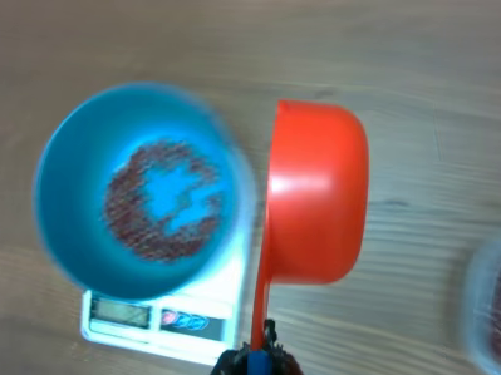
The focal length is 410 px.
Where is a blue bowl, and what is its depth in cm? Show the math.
Location: (140, 113)
Edges: (135, 83), (135, 300)
Apparent size = 300 - 83 = 217 px
Actual size: about 16.8 cm
Depth = focal length * actual size / apparent size = 410 * 16.8 / 217 = 31.7 cm
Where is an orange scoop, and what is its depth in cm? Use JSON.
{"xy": [318, 152], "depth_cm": 10.5}
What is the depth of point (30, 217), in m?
0.44
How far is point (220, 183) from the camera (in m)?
0.36
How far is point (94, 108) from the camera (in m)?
0.33
